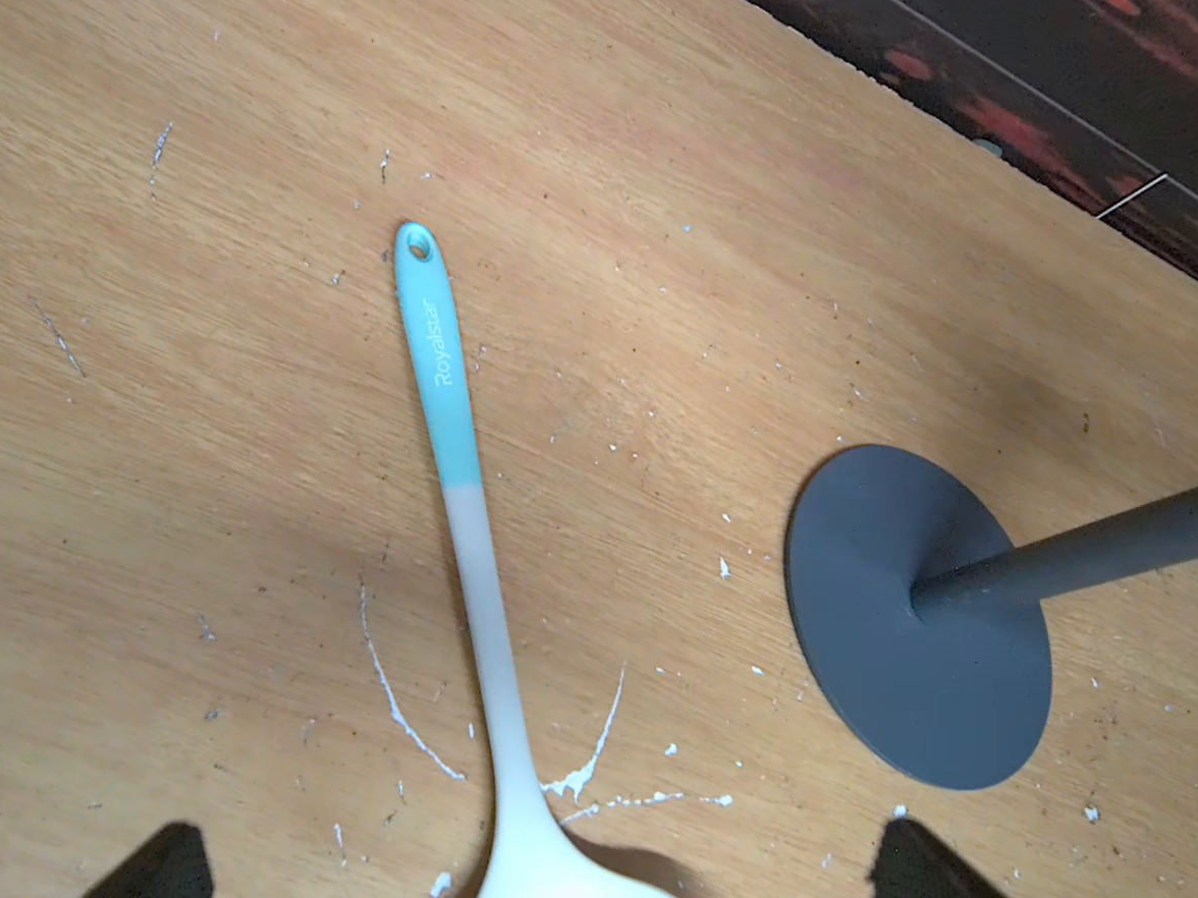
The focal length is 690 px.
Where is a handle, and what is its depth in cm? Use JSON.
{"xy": [431, 316], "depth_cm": 25.9}
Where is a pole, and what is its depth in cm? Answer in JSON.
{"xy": [1150, 537], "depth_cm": 21.7}
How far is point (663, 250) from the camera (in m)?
0.327
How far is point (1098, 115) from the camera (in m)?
0.429
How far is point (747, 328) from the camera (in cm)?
32.7
